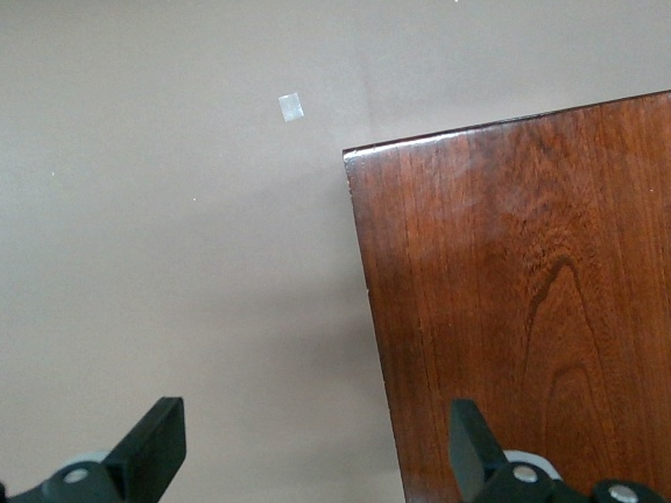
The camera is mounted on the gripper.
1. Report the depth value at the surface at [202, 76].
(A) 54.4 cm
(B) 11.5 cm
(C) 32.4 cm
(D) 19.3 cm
(A)
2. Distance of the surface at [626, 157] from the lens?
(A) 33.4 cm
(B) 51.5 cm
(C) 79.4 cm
(A)
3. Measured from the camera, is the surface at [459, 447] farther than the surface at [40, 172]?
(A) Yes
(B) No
(B)
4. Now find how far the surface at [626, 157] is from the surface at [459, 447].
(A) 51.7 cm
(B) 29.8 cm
(B)
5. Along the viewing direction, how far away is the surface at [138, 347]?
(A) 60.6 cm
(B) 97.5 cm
(A)
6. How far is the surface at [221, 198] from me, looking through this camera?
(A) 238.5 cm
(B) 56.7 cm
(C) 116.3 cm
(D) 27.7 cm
(B)
